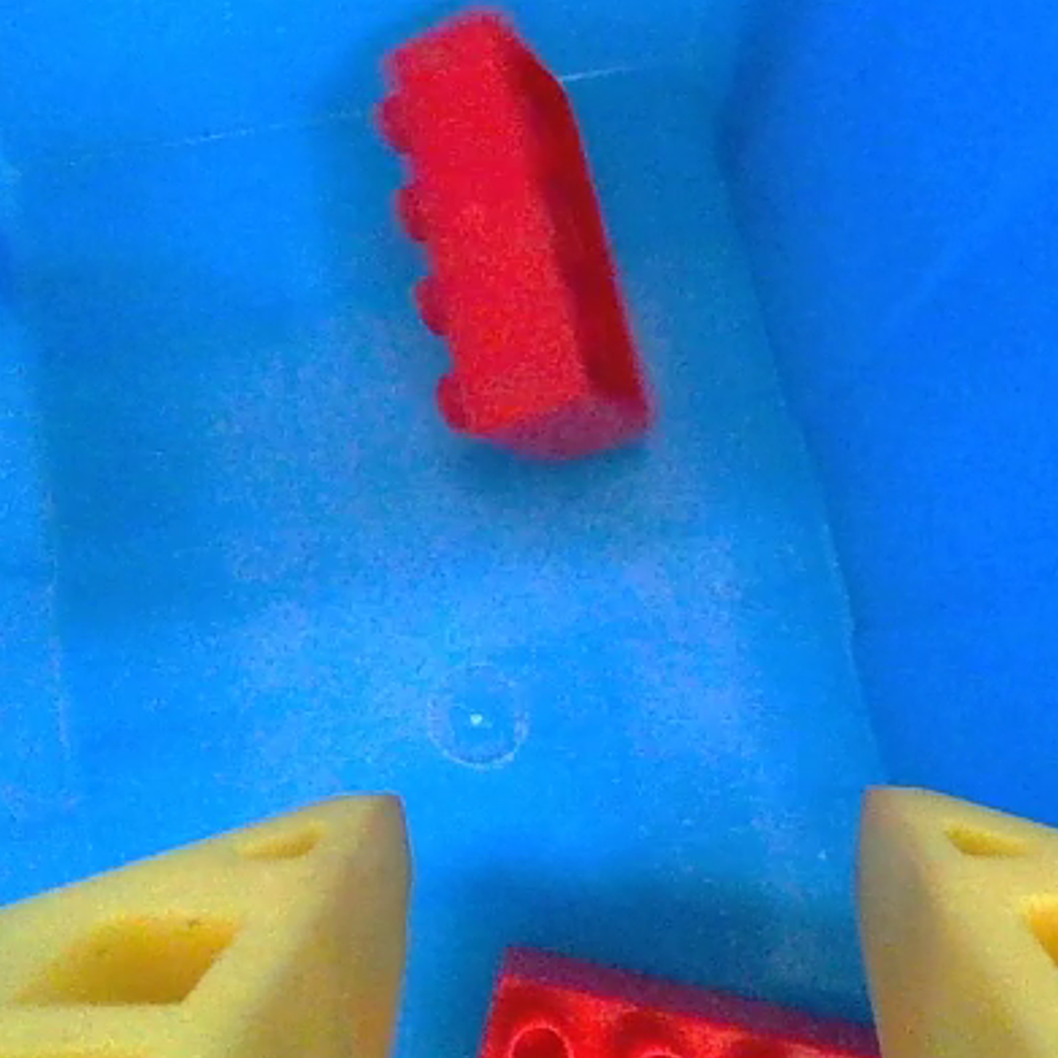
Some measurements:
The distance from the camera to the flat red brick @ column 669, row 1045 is 142 mm.
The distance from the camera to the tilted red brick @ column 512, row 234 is 158 mm.
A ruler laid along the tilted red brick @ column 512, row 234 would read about 71 mm.
